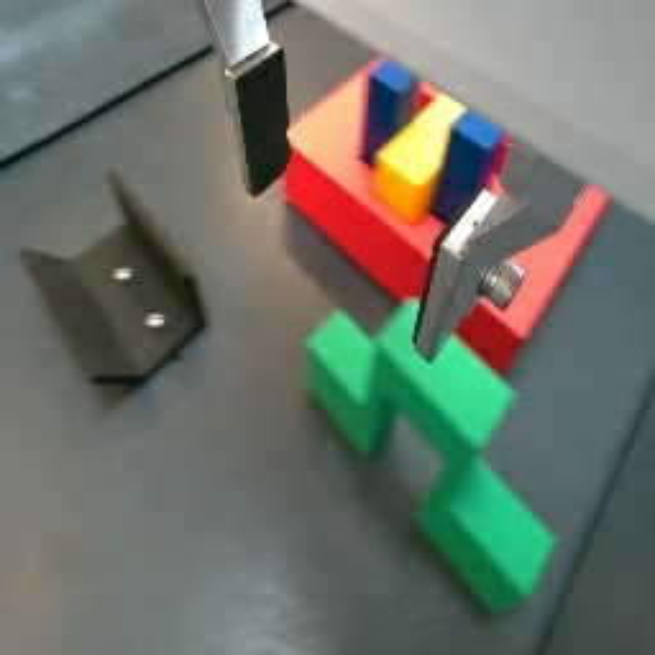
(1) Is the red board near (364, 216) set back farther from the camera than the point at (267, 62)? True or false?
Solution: true
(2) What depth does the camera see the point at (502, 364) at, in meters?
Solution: Looks like 0.28 m.
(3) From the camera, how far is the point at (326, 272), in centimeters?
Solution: Depth: 35 cm.
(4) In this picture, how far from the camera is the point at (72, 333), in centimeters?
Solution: Maybe 27 cm.
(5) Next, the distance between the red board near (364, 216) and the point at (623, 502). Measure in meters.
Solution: Best guess: 0.22 m.
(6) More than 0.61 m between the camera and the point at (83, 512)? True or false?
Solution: false
